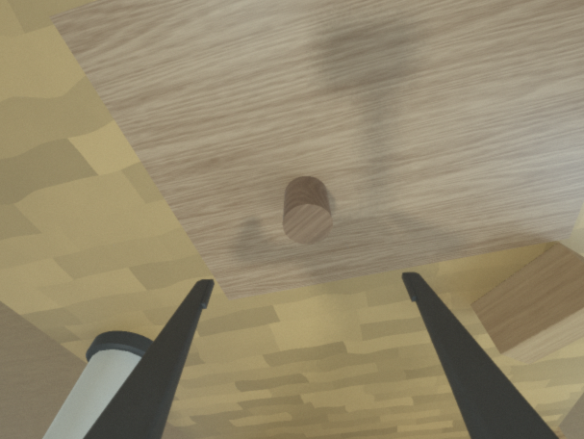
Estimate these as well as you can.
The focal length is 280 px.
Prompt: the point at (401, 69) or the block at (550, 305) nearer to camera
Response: the point at (401, 69)

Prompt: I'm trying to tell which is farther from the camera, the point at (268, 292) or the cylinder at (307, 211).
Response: the point at (268, 292)

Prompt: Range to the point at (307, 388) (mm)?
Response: approximately 481 millimetres

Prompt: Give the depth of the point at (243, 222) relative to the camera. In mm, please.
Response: approximately 271 millimetres

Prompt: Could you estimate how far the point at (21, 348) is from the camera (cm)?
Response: approximately 193.2 centimetres

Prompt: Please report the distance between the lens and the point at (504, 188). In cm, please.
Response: approximately 24.3 centimetres

